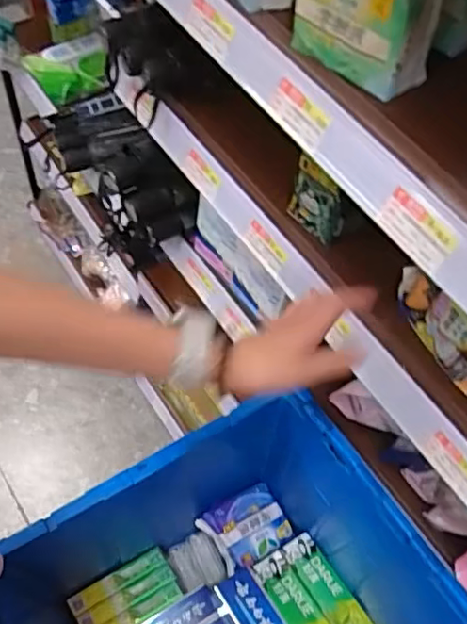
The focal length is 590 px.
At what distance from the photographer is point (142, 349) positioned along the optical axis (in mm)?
419

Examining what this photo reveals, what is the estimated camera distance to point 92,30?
123.9 centimetres

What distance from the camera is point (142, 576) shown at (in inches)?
31.11

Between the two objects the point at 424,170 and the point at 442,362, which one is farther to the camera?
the point at 442,362

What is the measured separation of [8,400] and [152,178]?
946 millimetres

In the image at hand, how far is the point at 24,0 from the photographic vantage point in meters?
1.426

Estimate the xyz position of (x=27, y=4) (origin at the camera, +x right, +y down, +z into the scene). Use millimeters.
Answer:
(-470, -679, 1430)

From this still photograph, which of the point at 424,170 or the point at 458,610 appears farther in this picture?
the point at 458,610

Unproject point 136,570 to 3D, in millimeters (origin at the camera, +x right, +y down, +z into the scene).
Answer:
(-139, 371, 794)

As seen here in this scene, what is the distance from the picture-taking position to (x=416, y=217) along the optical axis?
45.6 centimetres

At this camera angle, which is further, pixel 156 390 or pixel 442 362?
pixel 156 390

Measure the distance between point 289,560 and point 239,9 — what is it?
2.076ft

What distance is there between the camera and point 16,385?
155.0 centimetres

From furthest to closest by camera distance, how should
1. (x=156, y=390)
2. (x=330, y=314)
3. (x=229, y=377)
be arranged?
1. (x=156, y=390)
2. (x=330, y=314)
3. (x=229, y=377)

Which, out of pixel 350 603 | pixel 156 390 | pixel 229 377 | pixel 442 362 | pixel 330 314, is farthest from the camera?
pixel 156 390

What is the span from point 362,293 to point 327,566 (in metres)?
0.445

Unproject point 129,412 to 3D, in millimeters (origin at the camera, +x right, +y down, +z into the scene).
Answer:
(-275, 268, 1519)

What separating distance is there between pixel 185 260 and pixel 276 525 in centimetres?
41.5

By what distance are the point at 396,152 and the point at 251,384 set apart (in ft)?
0.651

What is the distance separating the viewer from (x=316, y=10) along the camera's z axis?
0.497 metres

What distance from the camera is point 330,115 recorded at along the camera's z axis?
49.5 cm

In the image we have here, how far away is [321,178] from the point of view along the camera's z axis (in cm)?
59.8

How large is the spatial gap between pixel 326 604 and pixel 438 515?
0.682 feet
